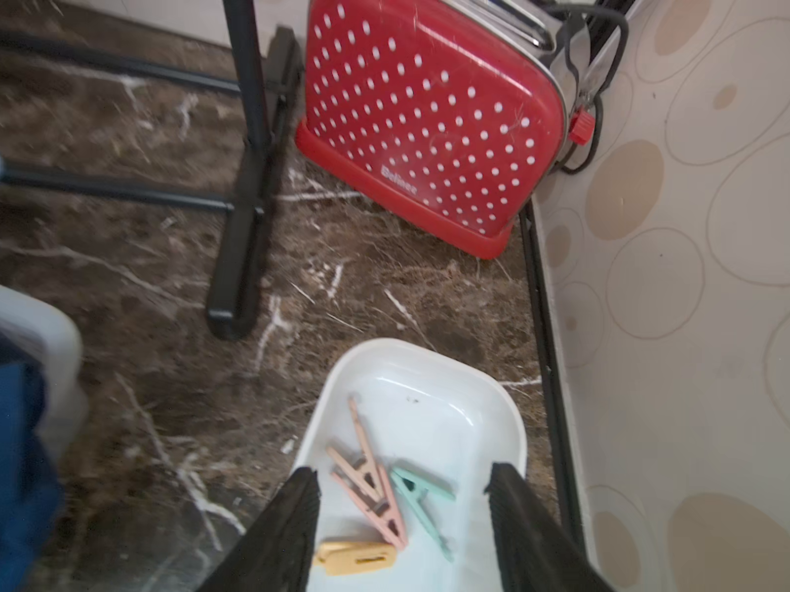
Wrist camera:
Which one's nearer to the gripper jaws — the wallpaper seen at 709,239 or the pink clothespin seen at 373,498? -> The pink clothespin.
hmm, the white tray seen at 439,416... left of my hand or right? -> right
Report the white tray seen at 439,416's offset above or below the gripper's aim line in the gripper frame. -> For the arm to point straight at the white tray seen at 439,416, its up/down shift in the end effector's frame is 149 mm down.
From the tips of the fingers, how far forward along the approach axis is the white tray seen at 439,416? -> Something like 171 mm.
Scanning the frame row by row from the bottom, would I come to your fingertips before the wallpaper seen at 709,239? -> Yes.
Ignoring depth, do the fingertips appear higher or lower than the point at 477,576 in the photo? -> The fingertips are higher in the photo.
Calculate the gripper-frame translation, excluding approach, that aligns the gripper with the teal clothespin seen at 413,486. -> Translate 6 mm to the right and 176 mm down.
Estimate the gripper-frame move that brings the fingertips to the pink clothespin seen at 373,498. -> The TCP reaches the pink clothespin seen at 373,498 after a tool-frame translation of 26 mm to the left, 168 mm down and 106 mm forward.
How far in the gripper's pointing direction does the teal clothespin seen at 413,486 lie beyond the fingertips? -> About 122 mm, forward only.
